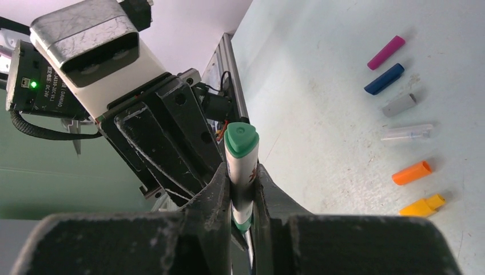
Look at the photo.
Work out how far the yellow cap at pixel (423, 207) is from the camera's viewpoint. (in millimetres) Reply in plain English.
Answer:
Somewhere near 205 millimetres.
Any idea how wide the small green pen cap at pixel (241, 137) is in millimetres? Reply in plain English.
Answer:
Approximately 14 millimetres.
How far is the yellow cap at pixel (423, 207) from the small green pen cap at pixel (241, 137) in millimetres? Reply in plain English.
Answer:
Close to 193 millimetres.
